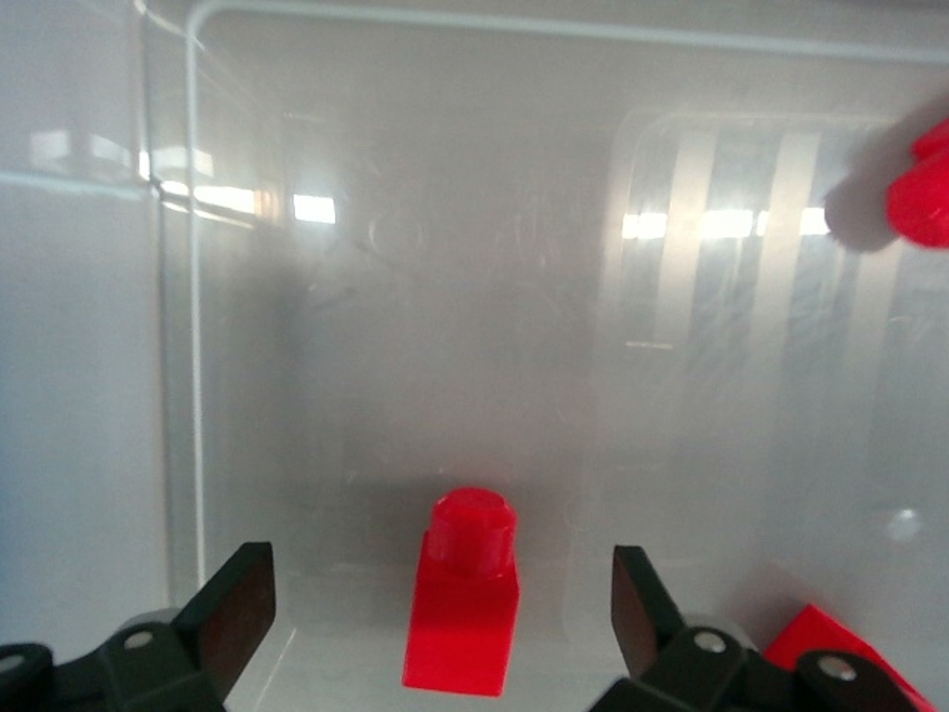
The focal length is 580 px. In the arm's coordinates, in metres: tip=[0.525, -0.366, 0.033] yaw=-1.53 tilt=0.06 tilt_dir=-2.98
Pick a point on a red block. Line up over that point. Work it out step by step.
Red block: pixel (463, 602)
Going straight down, the gripper lands at: (443, 575)
Offset right in the picture: about 0.006 m
Offset up in the picture: about -0.008 m
Picture right, in the arm's axes = (cos(yaw), sin(yaw)) = (cos(-1.53), sin(-1.53)) = (0.041, -0.999)
Picture up, in the arm's axes = (-sin(yaw), cos(yaw)) = (0.999, 0.041)
Move = offset right * picture right + offset up * picture up = 0.006 * (0.041, -0.999) + (-0.008) * (0.999, 0.041) = (-0.008, -0.006) m
Target = tip + move = (0.525, -0.366) + (-0.008, -0.006) = (0.517, -0.372) m
Length of the move = sqrt((-0.008)^2 + (-0.006)^2) = 0.010 m
Lined up before the move (within 0.02 m)? 0.010 < 0.02, so yes
